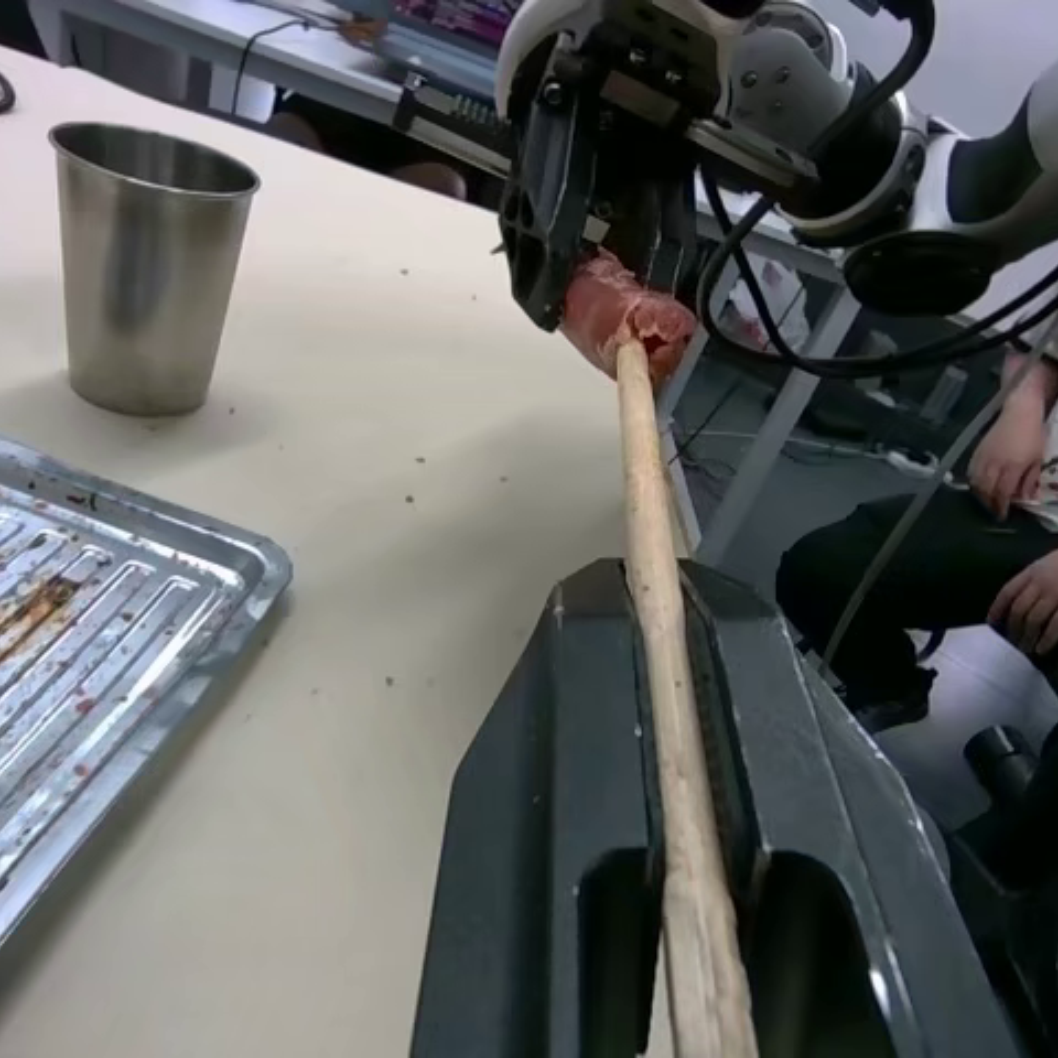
<question>In a depth visualization where nearer surfaces are drawn brighter, which would appear brighter, the sausage at column 609, row 309 or the wooden skewer at column 697, row 1012? Answer in JSON.</question>
<answer>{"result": "the wooden skewer"}</answer>
<question>If this photo were printed and then turned round through a full circle, which side would the silver cup at column 153, row 208 be on, right or left? Answer in JSON.</question>
<answer>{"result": "left"}</answer>
<question>Someone faces the lens and wants the sausage at column 609, row 309. Starting from the silver cup at column 153, row 208, which way should they reach, their left or right? Answer in JSON.</question>
<answer>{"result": "left"}</answer>
<question>Moving straight at a fixed speed, which of the sausage at column 609, row 309 or the wooden skewer at column 697, row 1012 would take the camera more seconds to touch? Answer in JSON.</question>
<answer>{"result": "the sausage"}</answer>
<question>With sorted(objs, key=lambda o: o.x), would the tray at column 65, row 611 appear before or after a detection at the image's centre column? Answer in JSON.</question>
<answer>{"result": "before"}</answer>
